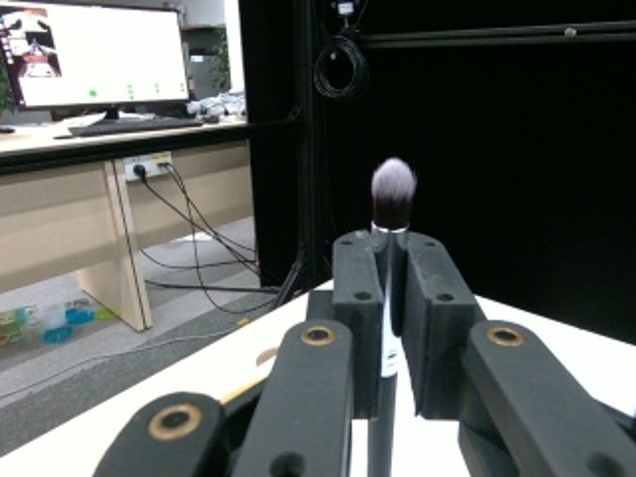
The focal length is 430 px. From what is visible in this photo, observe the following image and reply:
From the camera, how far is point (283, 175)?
57.68 inches

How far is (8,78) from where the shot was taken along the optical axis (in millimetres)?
1521

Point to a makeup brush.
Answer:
(392, 195)

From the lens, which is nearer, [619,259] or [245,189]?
[619,259]

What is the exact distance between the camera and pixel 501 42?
38.97 inches

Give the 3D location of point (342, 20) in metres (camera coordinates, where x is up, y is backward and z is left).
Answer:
(0.629, -1.242, -0.073)

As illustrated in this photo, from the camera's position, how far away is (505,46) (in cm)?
101.8

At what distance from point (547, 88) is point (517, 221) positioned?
1.104ft

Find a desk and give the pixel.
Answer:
(48,140)

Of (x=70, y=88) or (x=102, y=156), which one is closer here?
(x=102, y=156)

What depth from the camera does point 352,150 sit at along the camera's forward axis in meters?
1.378

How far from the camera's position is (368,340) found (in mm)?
81

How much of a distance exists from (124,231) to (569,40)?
1.441 metres

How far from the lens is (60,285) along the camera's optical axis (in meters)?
2.080

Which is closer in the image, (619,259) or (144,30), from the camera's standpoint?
(619,259)

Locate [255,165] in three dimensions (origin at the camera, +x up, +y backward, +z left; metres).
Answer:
(0.234, -1.410, 0.199)

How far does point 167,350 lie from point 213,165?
2.368ft

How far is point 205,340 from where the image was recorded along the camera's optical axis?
1.646 m

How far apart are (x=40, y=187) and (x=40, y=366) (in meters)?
0.637
